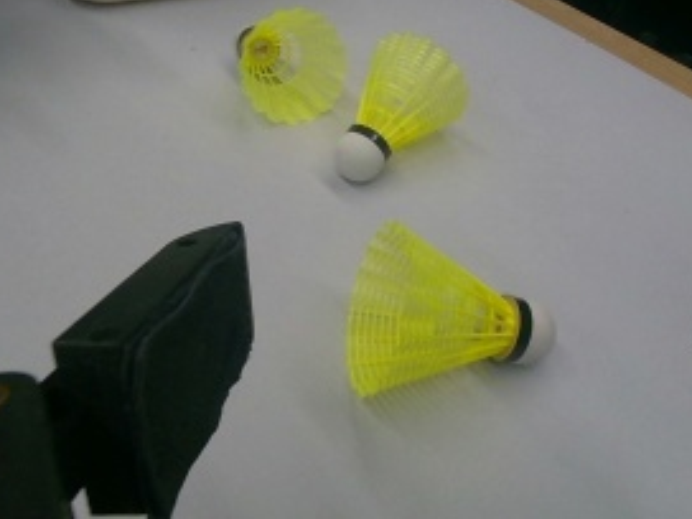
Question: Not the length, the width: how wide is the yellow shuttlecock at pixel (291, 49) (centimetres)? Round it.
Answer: 6

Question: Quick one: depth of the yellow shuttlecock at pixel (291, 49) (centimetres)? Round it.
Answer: 31

